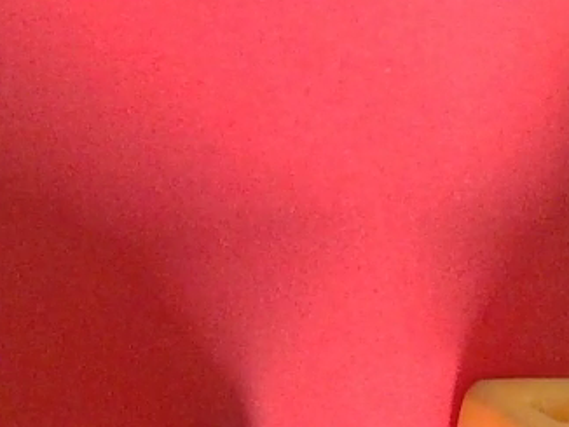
What distance separates the surface at (x=468, y=419) from the camera? Measure in cm. Roughly is fine. Answer: Estimated at 10 cm.
Where along the depth axis is the surface at (x=486, y=185), counting from the camera? Measure in cm. Roughly is fine. Answer: Around 10 cm.
Camera-to-surface at (x=459, y=136) range? Measure in cm. Roughly is fine. Answer: Its depth is about 10 cm.
For this image, determine the depth of the surface at (x=297, y=74). Measure in cm. Roughly is fine. Answer: 8 cm from the camera.
Less than 20 cm from the camera: is that where the surface at (x=274, y=110) is? Write 1 for yes and 0 for no. Answer: 1
